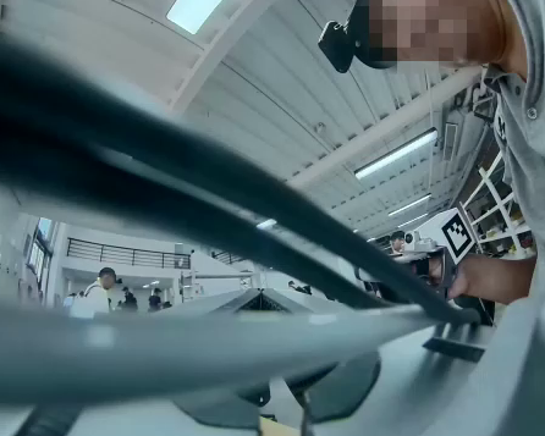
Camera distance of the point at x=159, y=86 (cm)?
about 110.9 cm
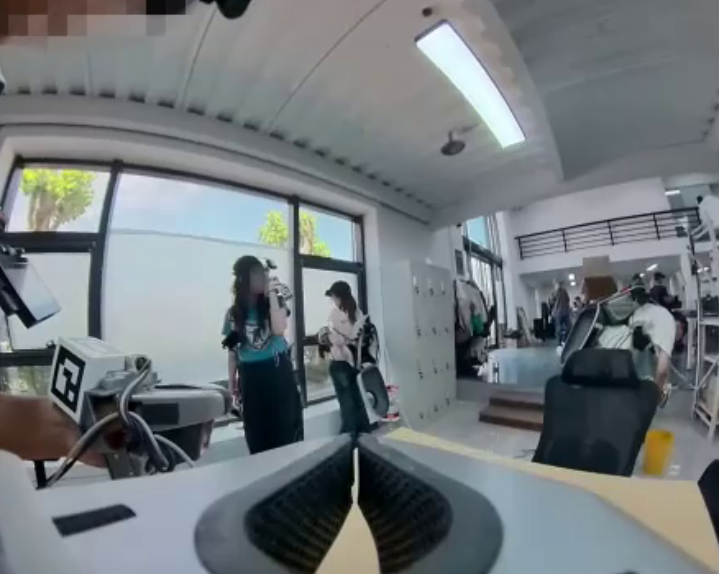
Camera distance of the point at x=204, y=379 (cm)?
about 172.3 cm
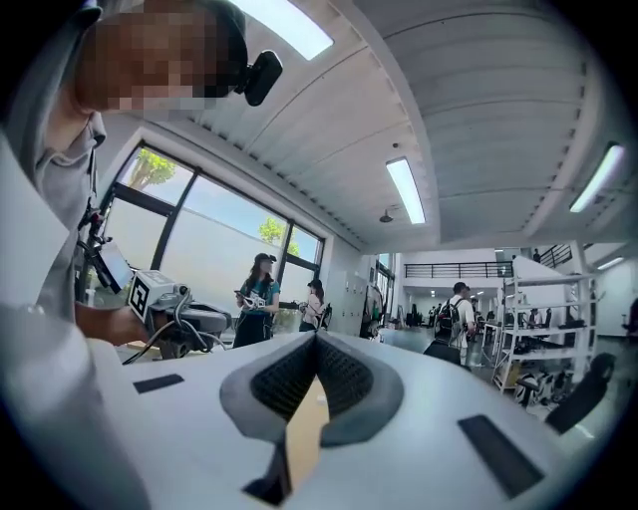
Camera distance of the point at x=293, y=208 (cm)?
about 227.9 cm
